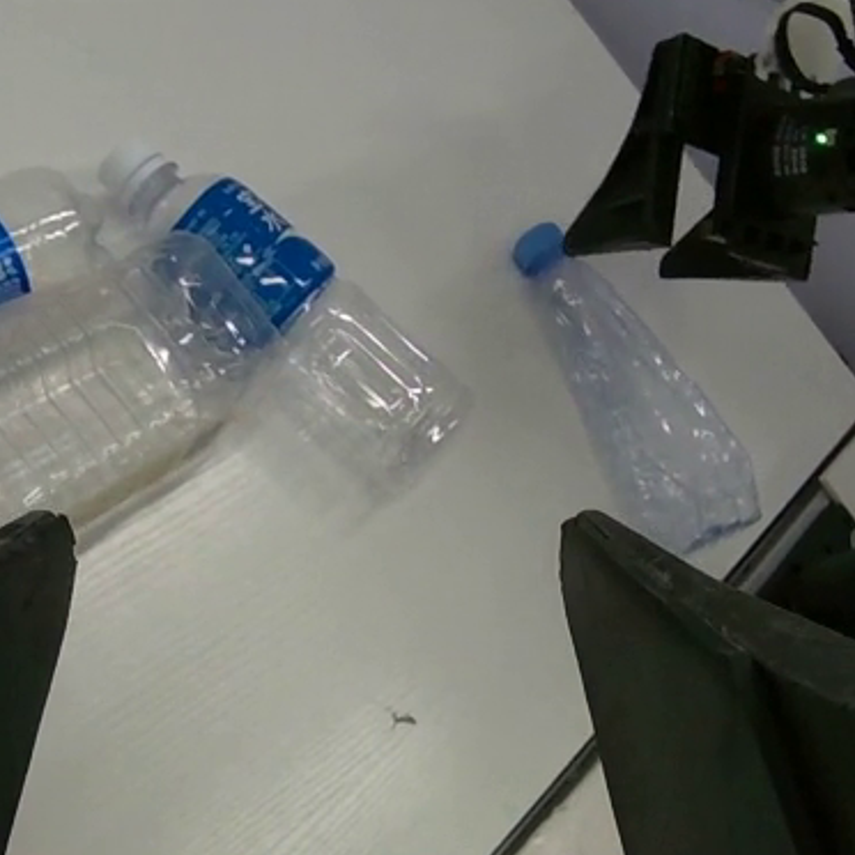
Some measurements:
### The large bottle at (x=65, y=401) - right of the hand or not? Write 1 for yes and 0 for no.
0

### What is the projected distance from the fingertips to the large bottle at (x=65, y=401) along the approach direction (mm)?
Around 127 mm forward.

